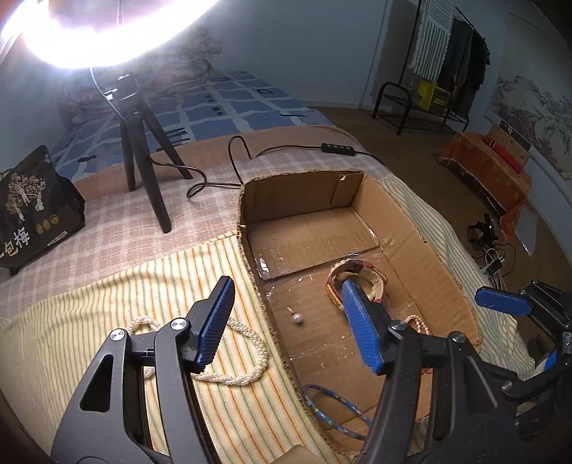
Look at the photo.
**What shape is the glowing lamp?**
Curved, like a ring.

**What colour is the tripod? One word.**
Black

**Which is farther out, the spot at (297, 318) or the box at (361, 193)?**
box

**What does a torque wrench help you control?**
It helps you control how tightly a bolt or nut is fastened.

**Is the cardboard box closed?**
No, it's open.

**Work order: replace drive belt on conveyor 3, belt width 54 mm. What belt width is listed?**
The listed belt width is 54 mm.

